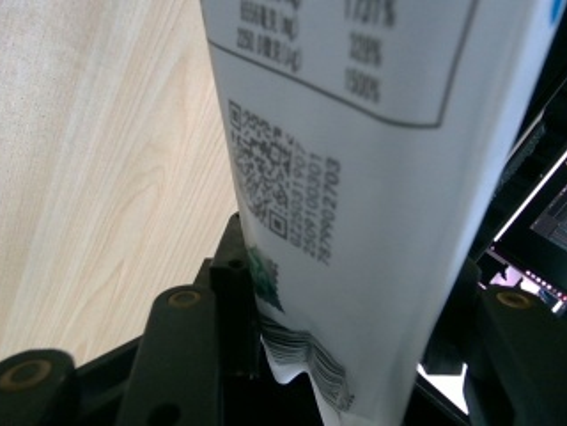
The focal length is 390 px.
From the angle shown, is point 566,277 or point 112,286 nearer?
point 112,286

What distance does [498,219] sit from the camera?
1397mm

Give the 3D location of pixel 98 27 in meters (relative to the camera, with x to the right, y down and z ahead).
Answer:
(-0.084, -0.085, 0.176)

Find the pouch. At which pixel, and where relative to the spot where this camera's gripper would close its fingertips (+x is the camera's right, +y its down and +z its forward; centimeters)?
[360,134], offset (-0.1, -1.7, -6.2)

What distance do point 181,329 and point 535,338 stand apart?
0.06 m

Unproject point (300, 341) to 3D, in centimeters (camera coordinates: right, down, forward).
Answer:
(0.4, 2.7, 8.2)

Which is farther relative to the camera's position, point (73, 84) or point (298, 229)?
point (73, 84)

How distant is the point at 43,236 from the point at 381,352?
0.22 meters

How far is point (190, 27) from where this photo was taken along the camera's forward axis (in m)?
0.21

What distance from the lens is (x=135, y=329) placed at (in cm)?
35.9

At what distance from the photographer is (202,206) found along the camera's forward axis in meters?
0.32

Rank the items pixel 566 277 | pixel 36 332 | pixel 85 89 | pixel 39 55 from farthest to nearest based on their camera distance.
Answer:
pixel 566 277 → pixel 36 332 → pixel 85 89 → pixel 39 55

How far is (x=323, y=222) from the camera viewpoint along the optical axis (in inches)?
2.45

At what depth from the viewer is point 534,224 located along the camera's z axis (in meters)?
1.32

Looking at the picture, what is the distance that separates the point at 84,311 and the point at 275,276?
26.6cm

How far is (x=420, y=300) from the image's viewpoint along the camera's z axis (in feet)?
0.20

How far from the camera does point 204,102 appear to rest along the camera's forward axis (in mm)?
254

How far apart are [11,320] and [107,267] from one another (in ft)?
0.21
